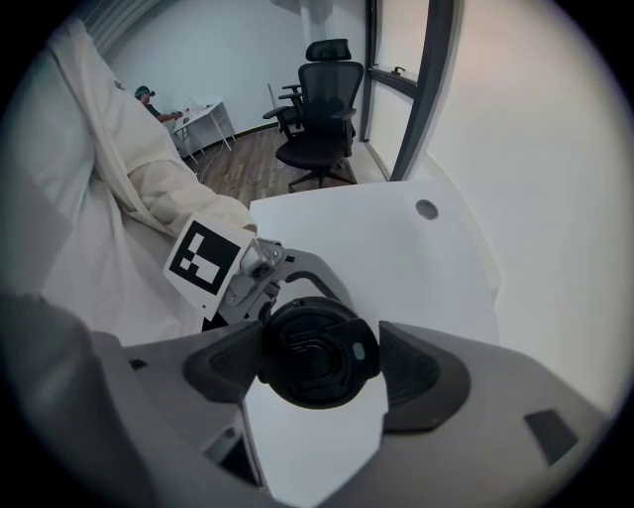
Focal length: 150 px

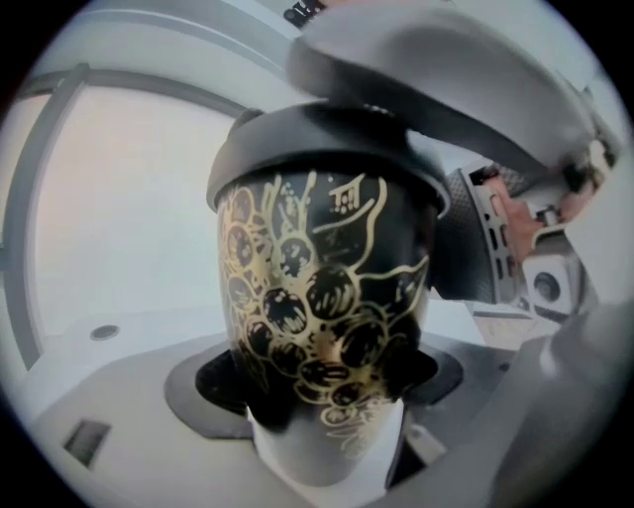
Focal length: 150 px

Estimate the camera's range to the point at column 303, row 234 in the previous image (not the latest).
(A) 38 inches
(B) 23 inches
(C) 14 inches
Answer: (C)
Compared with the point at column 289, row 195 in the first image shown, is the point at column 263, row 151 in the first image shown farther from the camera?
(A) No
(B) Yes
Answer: (B)
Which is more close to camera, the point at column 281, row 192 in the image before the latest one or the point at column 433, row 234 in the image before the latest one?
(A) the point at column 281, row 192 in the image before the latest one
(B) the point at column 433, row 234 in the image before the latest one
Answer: (B)
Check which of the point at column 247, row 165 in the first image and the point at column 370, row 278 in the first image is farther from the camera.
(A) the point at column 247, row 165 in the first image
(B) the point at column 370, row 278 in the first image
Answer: (A)
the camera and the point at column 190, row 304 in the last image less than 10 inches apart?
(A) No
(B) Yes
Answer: (A)
